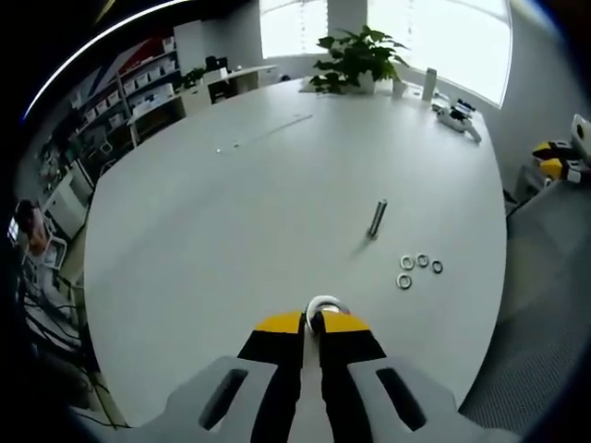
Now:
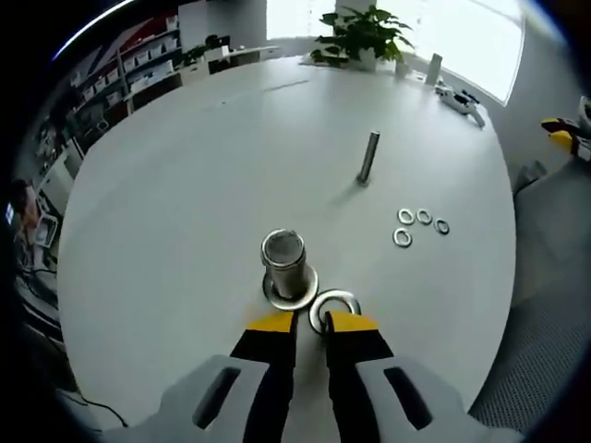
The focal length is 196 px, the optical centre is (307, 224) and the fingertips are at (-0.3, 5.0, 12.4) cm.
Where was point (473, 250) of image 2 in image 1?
[463, 284]
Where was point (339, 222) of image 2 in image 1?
[354, 274]
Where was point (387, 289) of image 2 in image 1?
[392, 322]
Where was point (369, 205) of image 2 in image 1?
[378, 256]
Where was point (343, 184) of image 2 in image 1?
[354, 239]
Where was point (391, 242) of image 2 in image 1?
[395, 286]
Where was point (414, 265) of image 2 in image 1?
[413, 305]
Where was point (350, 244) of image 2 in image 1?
[363, 291]
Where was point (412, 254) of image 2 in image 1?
[412, 295]
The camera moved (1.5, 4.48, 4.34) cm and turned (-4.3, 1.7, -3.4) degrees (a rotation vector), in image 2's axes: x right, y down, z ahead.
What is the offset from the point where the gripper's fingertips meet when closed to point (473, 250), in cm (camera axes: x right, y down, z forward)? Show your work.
Match in image 1: (463, 284)
Lens distortion: too large to triangulate
Depth ~ 15.1 cm
Right of the camera ~ 17.7 cm
Down from the camera ~ 2.8 cm
From the fingertips = (right, down, depth) - fingertips = (17.7, 2.8, 15.1) - (-0.3, 5.0, 12.4) = (18.0, -2.2, 2.7) cm
Between the fingers? no
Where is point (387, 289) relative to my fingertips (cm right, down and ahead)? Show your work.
Match in image 1: (392, 322)
Lens distortion: too large to triangulate
Depth ~ 13.4 cm
Right of the camera ~ 6.1 cm
Down from the camera ~ 5.0 cm
From the fingertips = (right, down, depth) - fingertips = (6.1, 5.0, 13.4) - (-0.3, 5.0, 12.4) = (6.4, 0.0, 1.0) cm
Between the fingers? no
